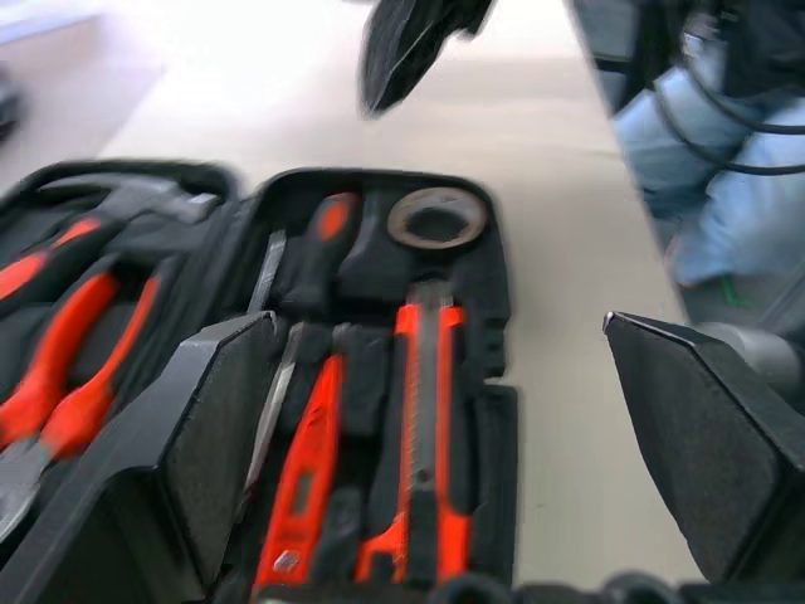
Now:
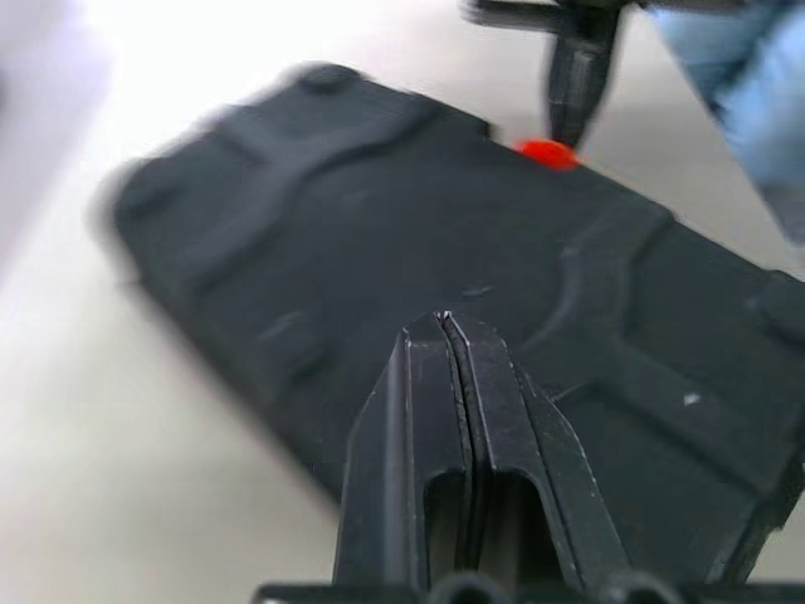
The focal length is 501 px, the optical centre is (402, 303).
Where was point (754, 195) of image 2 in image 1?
[655, 269]
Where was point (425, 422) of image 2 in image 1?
on the gripper
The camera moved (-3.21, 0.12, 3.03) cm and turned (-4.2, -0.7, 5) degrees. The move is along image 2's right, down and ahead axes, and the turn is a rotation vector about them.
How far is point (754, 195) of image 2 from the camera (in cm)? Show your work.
In image 1: (655, 269)
Lens distortion: small
With the camera's turn undone = (655, 269) rotated by (4.2, 0.7, -5) degrees = (660, 209)
Shift in x = 660 - 754 = -94 px
Pixels from centre = 660 - 402 = 258 px
Depth = (focal length * move right - pixels from centre * move ahead) / shift = (501 * (-3.21) - 258 * 3.03) / (-94) = (-1608.21 - 781.74) / (-94) = -2389.95 / (-94) = 25.4 cm
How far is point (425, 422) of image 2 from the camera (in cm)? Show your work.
In image 1: it moves with the camera, so can't triangulate
Estimated depth ~ 6.1 cm
